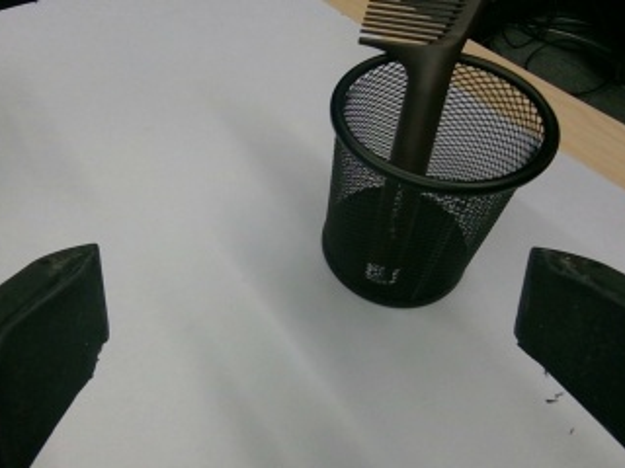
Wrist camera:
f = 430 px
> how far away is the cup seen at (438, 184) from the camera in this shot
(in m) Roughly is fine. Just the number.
0.15
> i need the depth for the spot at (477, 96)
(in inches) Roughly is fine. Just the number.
8
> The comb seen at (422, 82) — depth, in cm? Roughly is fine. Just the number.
19
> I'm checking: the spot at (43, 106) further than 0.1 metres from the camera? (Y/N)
Y
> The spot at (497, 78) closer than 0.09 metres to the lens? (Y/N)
N
